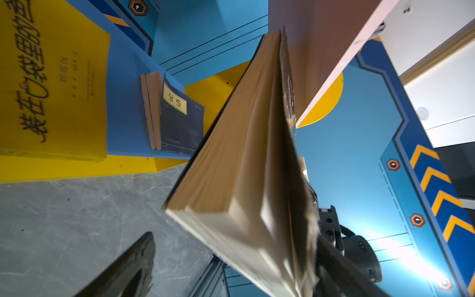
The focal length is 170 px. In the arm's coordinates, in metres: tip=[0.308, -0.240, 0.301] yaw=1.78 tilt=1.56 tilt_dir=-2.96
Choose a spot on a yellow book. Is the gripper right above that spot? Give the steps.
Yellow book: at (55, 46)
Where the gripper would land: left of the picture
Gap right in the picture ~ -0.138 m, ignoring height (the point only appears right of the landing spot because of the viewpoint)
Gap up in the picture ~ 0.113 m
Picture right, in the arm's axes = (cos(yaw), sin(yaw)) = (cos(1.78), sin(1.78)) = (-0.208, 0.978)
Picture up, in the arm's axes = (-sin(yaw), cos(yaw)) = (-0.978, -0.208)
Move = gap right * picture right + gap up * picture up = -0.138 * (-0.208, 0.978) + 0.113 * (-0.978, -0.208) = (-0.082, -0.158) m
Goal = tip + move = (0.308, -0.240) + (-0.082, -0.158) = (0.226, -0.398) m
Distance to move = sqrt((-0.082)**2 + (-0.158)**2) = 0.178 m
Lined up (within 0.02 m)? 0.178 >= 0.02, so no
